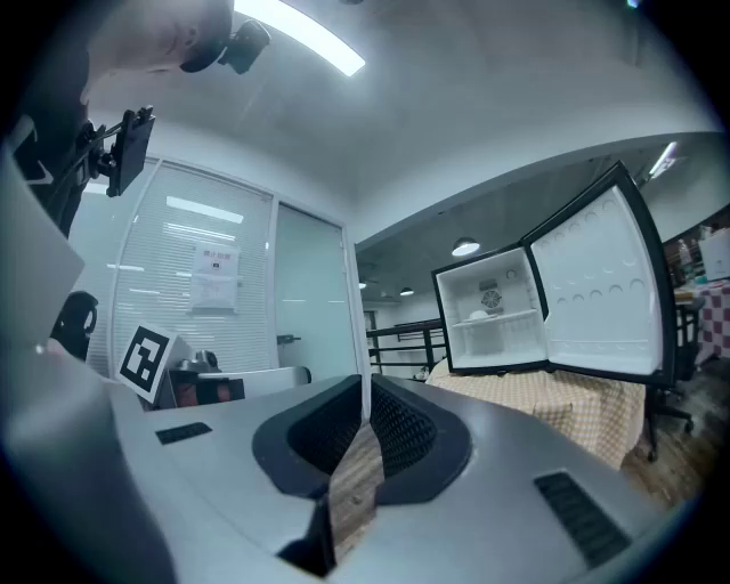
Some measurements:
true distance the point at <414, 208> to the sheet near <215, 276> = 1.93 meters
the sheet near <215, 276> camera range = 0.97 meters
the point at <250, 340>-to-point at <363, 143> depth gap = 1.12 meters
